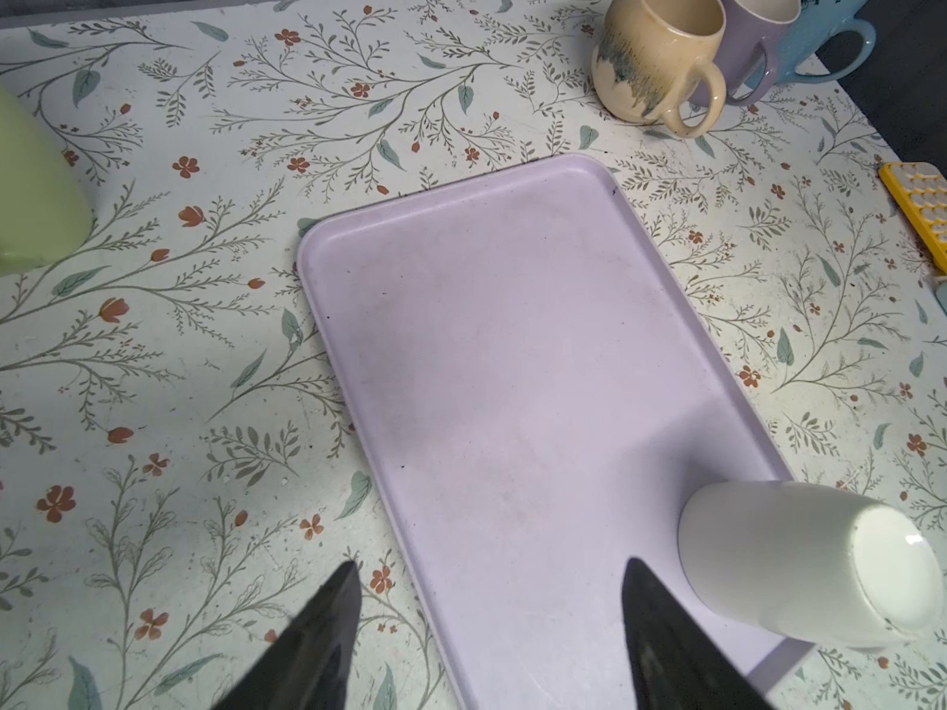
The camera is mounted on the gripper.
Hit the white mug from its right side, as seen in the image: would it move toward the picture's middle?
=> Yes.
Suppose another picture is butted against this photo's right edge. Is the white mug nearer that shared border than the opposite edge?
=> Yes.
